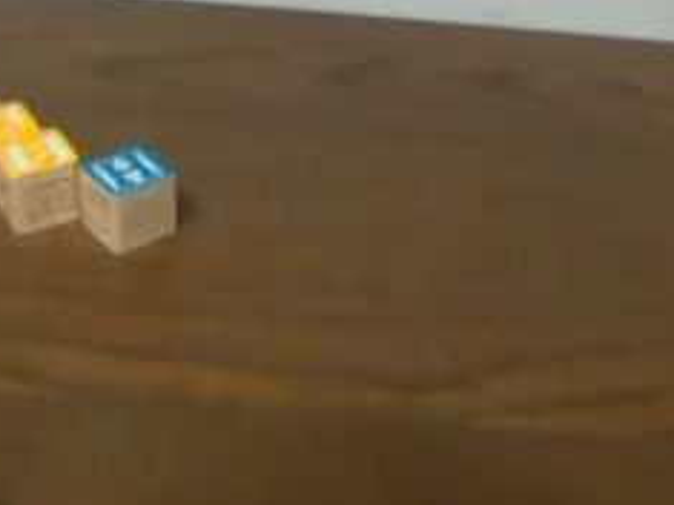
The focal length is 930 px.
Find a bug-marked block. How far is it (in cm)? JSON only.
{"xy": [127, 176], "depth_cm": 37.9}
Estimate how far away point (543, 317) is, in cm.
37.5
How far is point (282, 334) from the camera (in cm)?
35.3
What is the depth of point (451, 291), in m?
0.38
